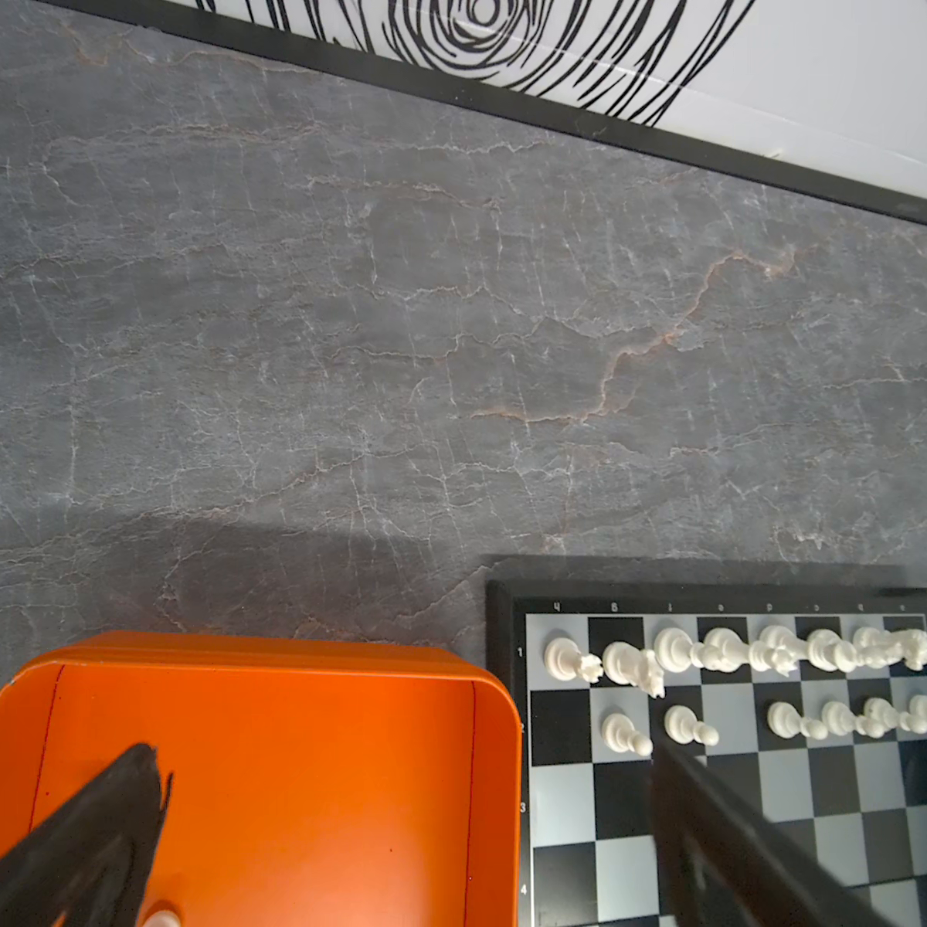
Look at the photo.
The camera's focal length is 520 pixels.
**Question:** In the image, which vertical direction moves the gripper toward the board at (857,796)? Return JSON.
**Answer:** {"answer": "down"}

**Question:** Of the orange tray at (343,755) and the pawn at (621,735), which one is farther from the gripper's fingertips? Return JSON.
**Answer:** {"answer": "pawn"}

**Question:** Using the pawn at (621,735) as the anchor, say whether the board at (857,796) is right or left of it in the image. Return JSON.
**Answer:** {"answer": "right"}

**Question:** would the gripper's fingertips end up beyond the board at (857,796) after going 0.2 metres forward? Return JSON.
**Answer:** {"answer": true}

